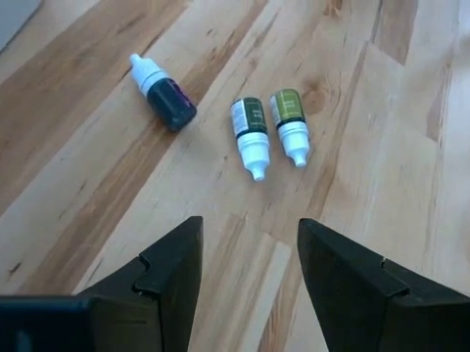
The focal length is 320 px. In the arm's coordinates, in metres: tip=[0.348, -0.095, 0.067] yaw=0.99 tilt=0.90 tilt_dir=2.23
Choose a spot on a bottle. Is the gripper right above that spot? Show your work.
Bottle: at (173, 108)
Going straight down, the gripper lands at: (202, 269)
Error right in the picture ≈ -0.026 m
Error up in the picture ≈ 0.081 m
Picture right, in the arm's axes = (cos(yaw), sin(yaw)) = (cos(0.99), sin(0.99)) = (0.549, 0.836)
Picture up, in the arm's axes = (-sin(yaw), cos(yaw)) = (-0.836, 0.549)
Move = error right × picture right + error up × picture up = -0.026 × (0.549, 0.836) + 0.081 × (-0.836, 0.549) = (-0.082, 0.023) m
Goal = tip + move = (0.348, -0.095) + (-0.082, 0.023) = (0.266, -0.072) m
Distance to move = √((-0.082)² + 0.023²) = 0.085 m
Lined up (within 0.02 m)? 0.085 ≥ 0.02, so no
